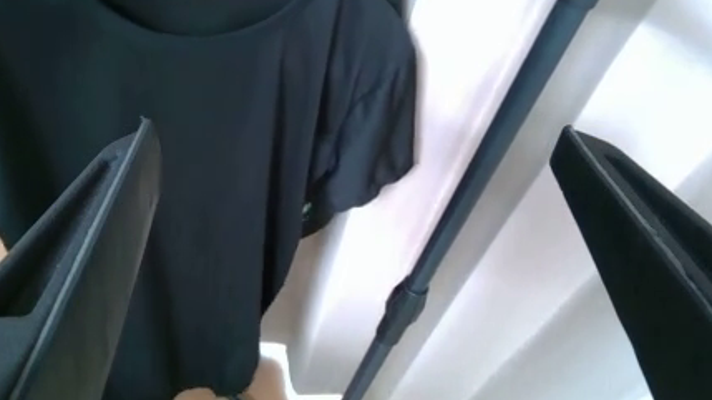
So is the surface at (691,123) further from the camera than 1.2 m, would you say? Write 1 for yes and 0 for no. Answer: 0
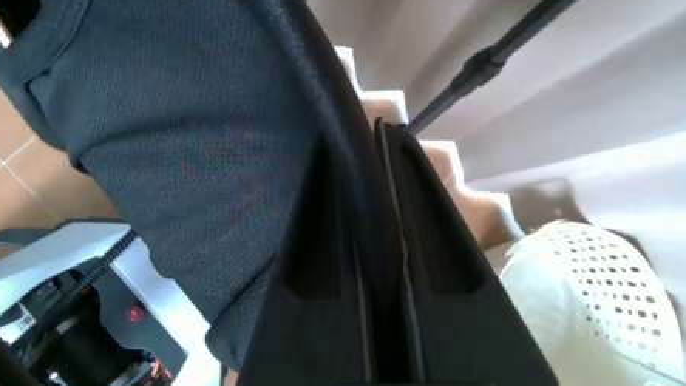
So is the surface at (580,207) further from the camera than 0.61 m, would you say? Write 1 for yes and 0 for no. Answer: 1
